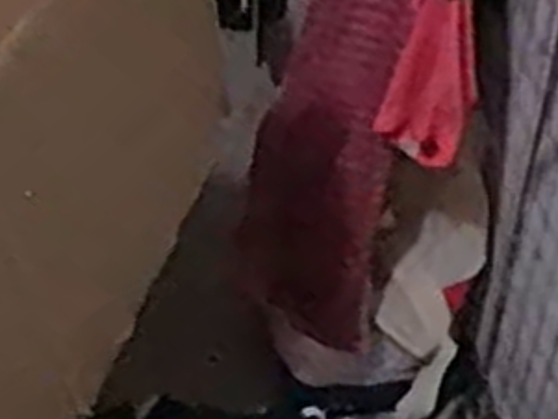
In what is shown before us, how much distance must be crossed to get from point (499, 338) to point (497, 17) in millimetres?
475

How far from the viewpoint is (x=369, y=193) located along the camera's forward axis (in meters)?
1.515

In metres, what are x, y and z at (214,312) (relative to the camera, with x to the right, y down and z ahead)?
(-0.087, 0.138, 1.720)

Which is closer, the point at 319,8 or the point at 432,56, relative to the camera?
the point at 432,56

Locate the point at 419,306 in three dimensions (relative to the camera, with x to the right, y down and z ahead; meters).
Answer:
(0.186, 0.129, 1.719)

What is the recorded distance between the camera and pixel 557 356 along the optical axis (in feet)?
5.095

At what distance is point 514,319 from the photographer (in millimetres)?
1726

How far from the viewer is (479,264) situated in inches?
68.38

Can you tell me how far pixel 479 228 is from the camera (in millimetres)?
1719

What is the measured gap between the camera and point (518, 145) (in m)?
1.606

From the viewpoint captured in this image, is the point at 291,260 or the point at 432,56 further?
the point at 291,260

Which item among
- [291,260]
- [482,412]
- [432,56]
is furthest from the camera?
[482,412]

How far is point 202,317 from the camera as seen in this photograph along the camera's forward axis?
1.720m

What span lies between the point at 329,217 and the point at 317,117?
0.182 metres

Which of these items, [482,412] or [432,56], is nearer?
[432,56]

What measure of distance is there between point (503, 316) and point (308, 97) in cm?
39.3

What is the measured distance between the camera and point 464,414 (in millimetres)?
1868

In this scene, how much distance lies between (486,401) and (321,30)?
0.576 m

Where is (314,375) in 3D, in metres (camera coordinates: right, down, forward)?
(0.048, 0.228, 1.765)

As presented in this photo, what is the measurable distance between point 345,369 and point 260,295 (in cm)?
16.7

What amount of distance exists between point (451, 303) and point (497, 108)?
29.5 centimetres

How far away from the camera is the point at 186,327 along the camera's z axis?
1.721 meters

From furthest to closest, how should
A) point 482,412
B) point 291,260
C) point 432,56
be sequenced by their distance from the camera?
point 482,412, point 291,260, point 432,56
